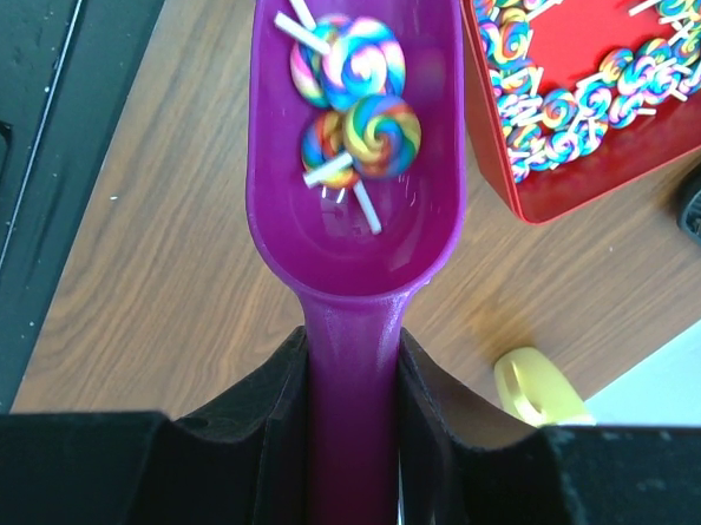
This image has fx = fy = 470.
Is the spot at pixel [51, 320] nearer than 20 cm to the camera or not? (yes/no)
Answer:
no
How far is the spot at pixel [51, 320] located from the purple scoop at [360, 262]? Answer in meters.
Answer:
approx. 0.330 m
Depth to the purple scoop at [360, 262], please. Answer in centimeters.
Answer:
approx. 12.5 cm
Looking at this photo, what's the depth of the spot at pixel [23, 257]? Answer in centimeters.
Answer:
approx. 32.7 cm
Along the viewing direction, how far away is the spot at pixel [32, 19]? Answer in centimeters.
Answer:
approx. 22.6 cm
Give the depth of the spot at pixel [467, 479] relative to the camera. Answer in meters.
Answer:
approx. 0.051 m
